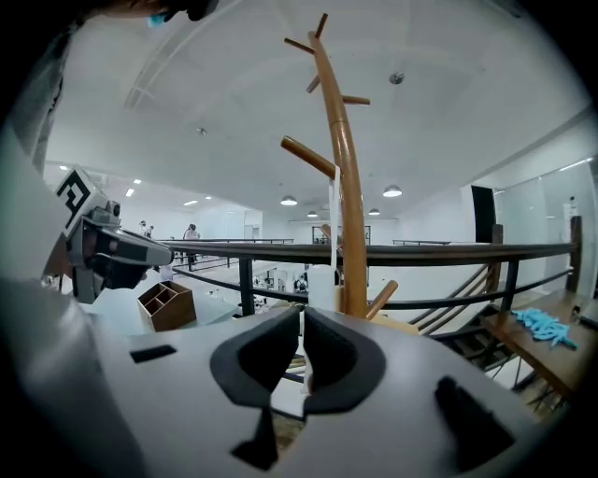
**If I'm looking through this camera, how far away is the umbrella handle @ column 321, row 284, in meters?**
about 0.16 meters

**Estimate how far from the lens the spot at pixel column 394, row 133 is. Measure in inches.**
about 93 inches

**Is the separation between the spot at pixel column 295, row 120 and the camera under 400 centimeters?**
yes

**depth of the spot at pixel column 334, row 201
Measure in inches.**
about 7 inches

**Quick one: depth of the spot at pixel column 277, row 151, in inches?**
about 129 inches

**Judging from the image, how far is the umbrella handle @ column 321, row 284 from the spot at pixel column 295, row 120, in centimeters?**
about 343 centimeters

